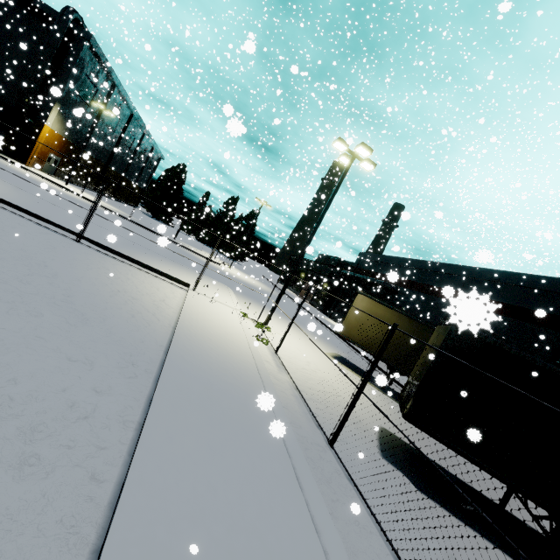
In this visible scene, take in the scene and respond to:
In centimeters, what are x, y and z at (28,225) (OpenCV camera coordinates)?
(-968, -210, 1077)

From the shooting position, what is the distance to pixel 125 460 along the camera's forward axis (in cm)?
344

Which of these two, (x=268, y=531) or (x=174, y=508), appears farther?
(x=268, y=531)

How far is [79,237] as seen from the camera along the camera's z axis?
12977 millimetres

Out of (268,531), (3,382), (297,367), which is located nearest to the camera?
(268,531)

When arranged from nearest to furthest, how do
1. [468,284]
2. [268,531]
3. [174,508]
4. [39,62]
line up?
1. [174,508]
2. [268,531]
3. [468,284]
4. [39,62]

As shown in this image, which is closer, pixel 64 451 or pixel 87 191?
pixel 64 451

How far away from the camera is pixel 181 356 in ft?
21.1

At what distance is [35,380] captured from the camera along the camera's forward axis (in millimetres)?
3922

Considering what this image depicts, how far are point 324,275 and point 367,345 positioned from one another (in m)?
35.2

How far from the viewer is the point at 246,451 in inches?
175

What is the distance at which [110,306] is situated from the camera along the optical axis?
747 cm

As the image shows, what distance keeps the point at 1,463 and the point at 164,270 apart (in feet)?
40.5

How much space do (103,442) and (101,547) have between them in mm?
1226

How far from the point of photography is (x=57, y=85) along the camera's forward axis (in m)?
30.0

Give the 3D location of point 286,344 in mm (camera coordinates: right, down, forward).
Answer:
(311, 3043, 13250)

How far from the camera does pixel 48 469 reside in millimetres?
2924

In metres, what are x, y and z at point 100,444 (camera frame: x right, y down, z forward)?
(-2.23, 2.03, 3.47)

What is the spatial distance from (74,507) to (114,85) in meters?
51.8

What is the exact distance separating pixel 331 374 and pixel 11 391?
11.0 metres

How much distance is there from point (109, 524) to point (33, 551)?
1.84ft

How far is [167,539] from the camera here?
2.70 meters

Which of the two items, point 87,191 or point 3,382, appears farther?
point 87,191
